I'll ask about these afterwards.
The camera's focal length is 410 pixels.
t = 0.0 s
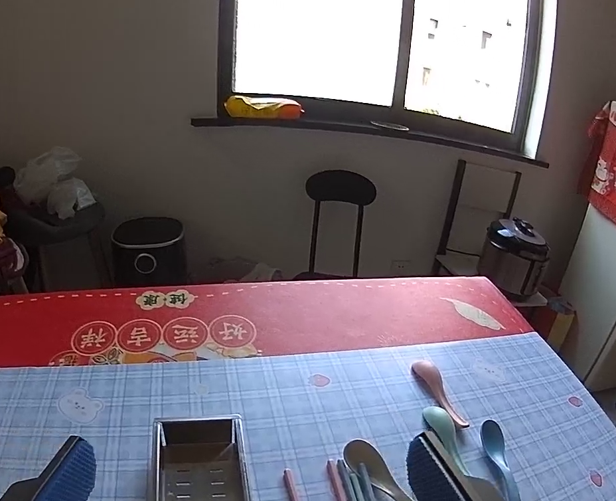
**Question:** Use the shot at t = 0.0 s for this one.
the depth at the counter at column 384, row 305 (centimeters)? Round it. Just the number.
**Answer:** 73

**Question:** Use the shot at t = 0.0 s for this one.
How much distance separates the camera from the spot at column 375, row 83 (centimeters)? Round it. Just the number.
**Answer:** 151

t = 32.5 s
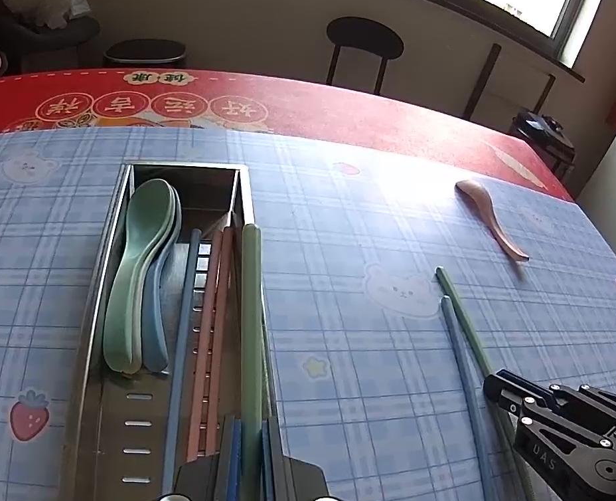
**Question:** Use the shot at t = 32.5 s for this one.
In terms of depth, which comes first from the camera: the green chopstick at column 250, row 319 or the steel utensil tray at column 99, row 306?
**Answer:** green chopstick

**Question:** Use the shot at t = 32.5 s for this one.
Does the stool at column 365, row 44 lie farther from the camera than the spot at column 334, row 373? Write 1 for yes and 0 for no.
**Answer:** 1

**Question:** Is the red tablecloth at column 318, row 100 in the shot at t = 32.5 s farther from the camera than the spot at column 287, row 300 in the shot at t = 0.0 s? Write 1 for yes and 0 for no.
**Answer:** 0

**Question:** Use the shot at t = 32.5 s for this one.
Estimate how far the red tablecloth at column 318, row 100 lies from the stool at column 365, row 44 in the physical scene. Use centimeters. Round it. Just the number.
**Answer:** 77

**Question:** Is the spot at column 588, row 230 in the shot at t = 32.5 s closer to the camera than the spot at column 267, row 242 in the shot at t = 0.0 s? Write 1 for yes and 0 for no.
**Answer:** 1

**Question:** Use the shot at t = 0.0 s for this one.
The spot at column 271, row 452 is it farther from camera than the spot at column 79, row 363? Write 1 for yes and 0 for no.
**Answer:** 0

